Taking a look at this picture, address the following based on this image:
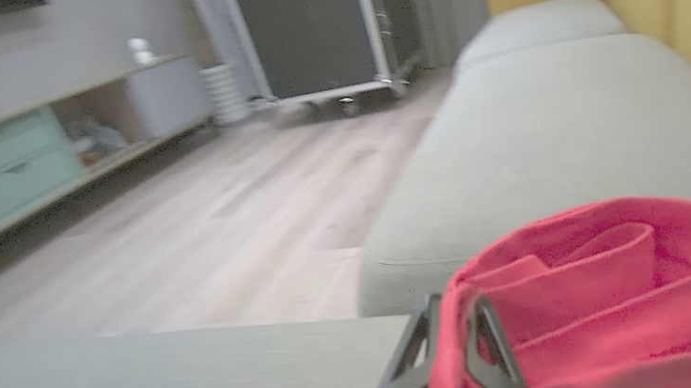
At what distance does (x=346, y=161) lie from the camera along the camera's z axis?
2.03m

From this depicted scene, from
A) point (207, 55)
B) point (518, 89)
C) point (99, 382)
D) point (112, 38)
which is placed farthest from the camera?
point (207, 55)

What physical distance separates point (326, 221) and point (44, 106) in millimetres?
1399

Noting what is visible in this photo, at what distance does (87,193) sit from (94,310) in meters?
1.49

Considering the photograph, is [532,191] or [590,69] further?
[590,69]

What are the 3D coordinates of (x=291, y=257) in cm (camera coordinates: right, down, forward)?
(-14.8, 18.2, 135.2)

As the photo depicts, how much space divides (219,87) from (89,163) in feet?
3.32

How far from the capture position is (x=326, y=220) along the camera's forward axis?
151.6 cm

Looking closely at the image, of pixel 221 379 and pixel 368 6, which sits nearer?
pixel 221 379

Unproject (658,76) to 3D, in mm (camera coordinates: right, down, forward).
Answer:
(554, -219, 771)

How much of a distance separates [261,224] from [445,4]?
2363mm

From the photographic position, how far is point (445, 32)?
3373mm

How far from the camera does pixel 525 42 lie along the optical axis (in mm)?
1486

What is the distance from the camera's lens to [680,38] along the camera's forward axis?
3.551 ft

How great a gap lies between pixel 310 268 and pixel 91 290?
739mm

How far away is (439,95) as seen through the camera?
2.63m

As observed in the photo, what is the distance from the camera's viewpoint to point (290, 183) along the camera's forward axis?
6.399 feet

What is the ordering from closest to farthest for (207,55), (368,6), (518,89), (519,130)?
(519,130)
(518,89)
(368,6)
(207,55)

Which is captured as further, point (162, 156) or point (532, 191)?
point (162, 156)

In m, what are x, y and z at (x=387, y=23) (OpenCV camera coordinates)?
(0.234, -0.883, 2.599)

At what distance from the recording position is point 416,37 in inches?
123.75

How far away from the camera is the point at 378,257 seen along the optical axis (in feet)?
1.77

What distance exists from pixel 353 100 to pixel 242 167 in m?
0.73
